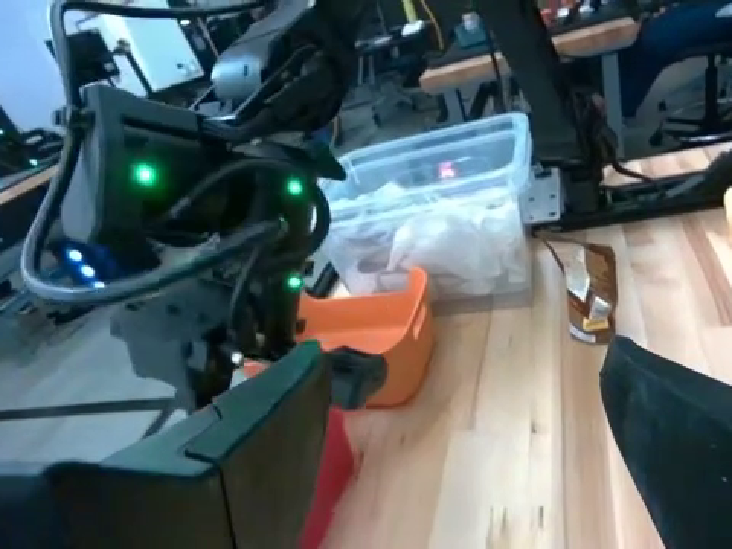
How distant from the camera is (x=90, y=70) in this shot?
383.0cm

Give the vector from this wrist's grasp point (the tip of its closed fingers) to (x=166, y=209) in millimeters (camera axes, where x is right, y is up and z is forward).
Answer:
(-120, 52, 148)

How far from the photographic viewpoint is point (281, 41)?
0.954ft

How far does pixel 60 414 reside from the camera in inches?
96.05

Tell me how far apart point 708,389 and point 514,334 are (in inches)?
17.87

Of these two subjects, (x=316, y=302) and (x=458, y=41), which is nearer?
(x=316, y=302)

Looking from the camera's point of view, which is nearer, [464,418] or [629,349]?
[629,349]

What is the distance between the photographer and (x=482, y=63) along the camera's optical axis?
1.82 metres

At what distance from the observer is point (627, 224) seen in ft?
1.98

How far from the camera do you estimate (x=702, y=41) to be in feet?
6.18

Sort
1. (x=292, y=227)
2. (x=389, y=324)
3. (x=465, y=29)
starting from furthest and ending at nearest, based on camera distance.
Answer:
(x=465, y=29) > (x=389, y=324) > (x=292, y=227)

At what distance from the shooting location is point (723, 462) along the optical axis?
0.06m

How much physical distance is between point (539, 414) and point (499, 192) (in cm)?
20.6

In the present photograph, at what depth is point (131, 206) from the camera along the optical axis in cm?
24.5

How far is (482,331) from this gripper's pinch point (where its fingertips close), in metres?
0.45

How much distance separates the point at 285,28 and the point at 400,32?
11.926 ft

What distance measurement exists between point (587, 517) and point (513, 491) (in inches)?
2.26

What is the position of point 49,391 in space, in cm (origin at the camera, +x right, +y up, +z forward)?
(-160.7, -59.8, 268.8)

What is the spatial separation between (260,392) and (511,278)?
49.2 cm

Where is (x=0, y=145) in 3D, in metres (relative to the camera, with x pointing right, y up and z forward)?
(-2.522, 0.895, 3.707)

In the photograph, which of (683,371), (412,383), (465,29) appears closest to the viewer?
(683,371)

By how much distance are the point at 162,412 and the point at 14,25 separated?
362.1 cm

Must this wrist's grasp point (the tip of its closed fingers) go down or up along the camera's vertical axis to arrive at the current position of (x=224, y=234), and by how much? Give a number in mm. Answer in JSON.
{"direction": "up", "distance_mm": 42}

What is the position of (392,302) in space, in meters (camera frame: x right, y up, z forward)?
(0.032, -0.033, 0.571)

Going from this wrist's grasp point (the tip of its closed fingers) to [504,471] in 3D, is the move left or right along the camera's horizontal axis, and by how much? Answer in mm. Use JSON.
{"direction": "right", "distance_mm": 89}

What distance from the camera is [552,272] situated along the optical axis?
0.58m
